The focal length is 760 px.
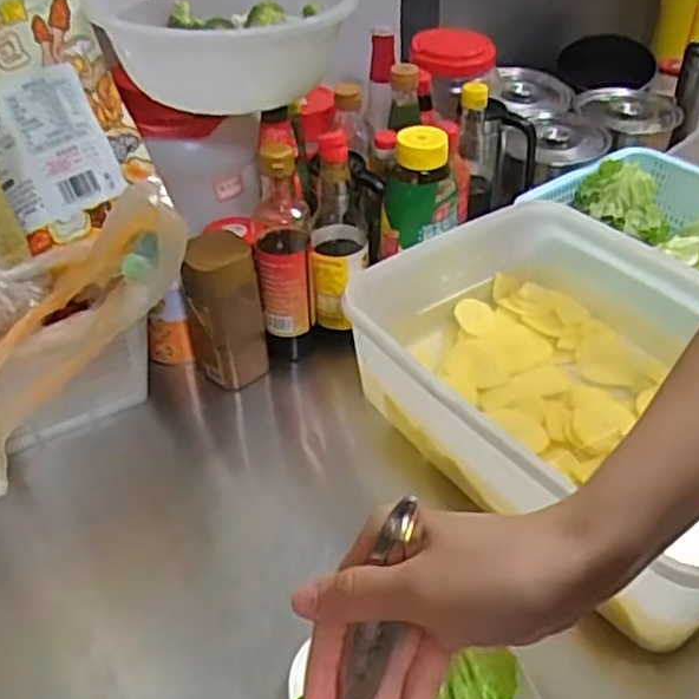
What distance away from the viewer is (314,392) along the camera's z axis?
93.7cm

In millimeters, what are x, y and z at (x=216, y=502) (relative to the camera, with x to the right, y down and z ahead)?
(-159, 184, 935)

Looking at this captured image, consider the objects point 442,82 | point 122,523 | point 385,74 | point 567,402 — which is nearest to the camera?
point 567,402

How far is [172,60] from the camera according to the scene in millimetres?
722

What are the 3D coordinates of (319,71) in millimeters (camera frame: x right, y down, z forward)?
(-30, -286, 784)

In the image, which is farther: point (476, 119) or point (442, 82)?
point (442, 82)

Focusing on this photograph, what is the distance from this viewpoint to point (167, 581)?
0.917m

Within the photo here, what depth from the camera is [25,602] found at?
0.880 m

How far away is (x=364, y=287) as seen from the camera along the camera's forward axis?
784 millimetres

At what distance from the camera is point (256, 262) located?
0.832 meters

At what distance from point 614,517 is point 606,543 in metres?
0.010

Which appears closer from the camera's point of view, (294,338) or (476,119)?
(294,338)

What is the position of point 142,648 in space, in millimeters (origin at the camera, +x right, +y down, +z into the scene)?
(-239, 348, 910)

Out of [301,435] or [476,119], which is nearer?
[301,435]

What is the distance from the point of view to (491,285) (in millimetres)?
936

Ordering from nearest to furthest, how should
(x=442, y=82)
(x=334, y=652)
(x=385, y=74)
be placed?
(x=334, y=652) → (x=385, y=74) → (x=442, y=82)

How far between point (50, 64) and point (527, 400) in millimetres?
604

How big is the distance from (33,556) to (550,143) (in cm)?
97.7

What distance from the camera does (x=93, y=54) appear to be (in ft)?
2.705

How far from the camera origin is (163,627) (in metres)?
0.918

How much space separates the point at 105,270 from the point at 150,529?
0.361 m

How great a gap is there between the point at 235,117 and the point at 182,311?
220mm

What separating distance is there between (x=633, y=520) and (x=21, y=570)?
30.32 inches
